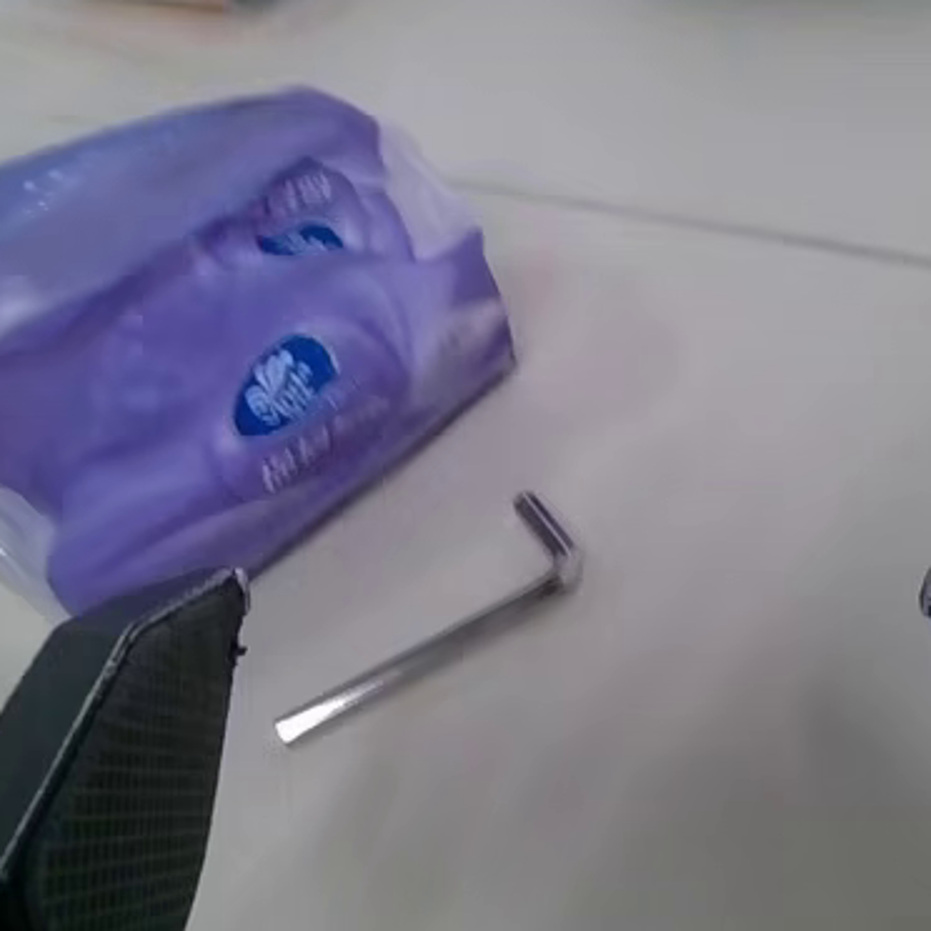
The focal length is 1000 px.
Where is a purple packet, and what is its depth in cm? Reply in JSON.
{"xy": [176, 329], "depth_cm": 21.3}
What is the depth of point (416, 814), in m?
0.168
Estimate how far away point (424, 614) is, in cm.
20.3
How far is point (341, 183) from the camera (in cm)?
23.7
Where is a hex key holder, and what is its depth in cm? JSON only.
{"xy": [516, 606], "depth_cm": 19.7}
